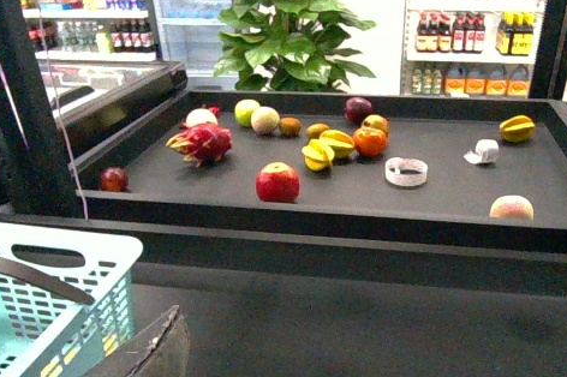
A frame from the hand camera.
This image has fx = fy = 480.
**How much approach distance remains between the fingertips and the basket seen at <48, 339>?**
The along-axis distance from the fingertips to the basket seen at <48, 339> works out to 24.2 centimetres.

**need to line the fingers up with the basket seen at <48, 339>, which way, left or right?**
With respect to the fingers, the basket seen at <48, 339> is located on the left.

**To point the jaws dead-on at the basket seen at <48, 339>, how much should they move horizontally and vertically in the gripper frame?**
The alignment correction needed for the basket seen at <48, 339> in the end effector's frame is 27.1 centimetres to the left and 25.2 centimetres down.

